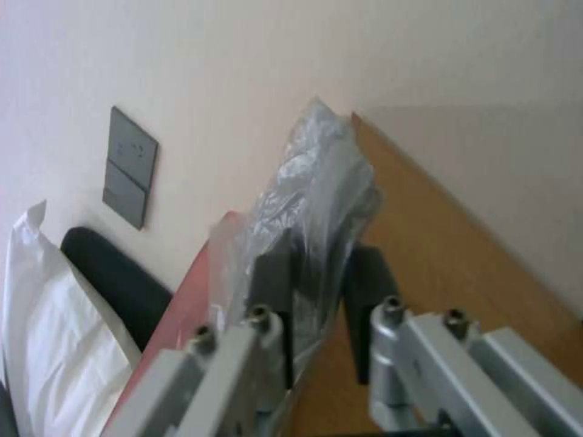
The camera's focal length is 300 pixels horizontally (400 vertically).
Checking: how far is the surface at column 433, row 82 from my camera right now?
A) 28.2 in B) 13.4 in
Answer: B
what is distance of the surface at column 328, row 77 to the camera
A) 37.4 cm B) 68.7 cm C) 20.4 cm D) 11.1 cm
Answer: A
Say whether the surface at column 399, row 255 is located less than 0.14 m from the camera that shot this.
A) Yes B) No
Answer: B
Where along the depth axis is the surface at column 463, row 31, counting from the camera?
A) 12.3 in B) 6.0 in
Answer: A
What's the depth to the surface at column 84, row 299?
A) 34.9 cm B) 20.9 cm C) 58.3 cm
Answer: C
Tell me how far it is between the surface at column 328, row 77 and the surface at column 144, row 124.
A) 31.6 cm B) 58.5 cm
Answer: A
